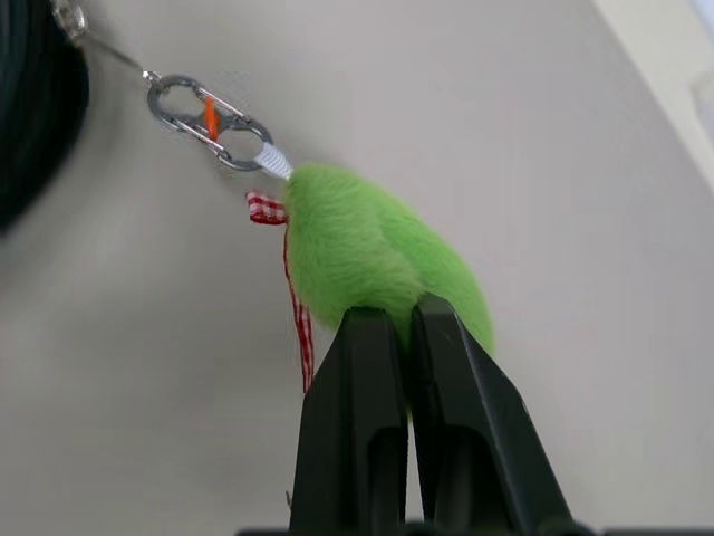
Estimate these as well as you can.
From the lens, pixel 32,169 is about 12 cm away.
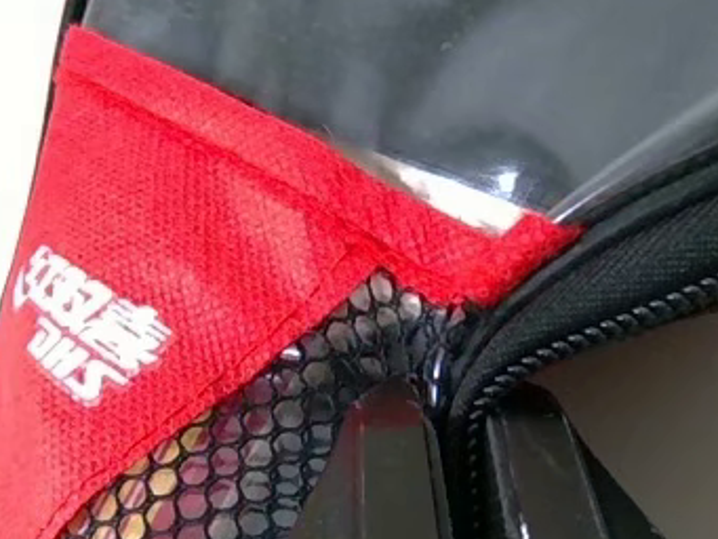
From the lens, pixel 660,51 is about 10 cm away.
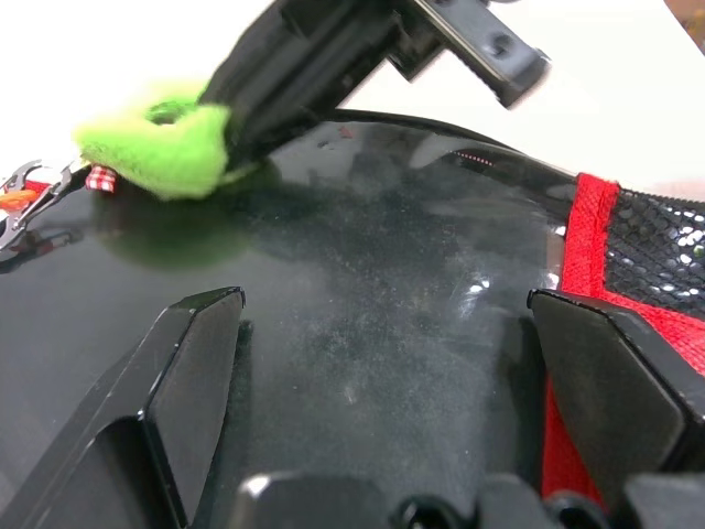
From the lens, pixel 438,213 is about 14 cm away.
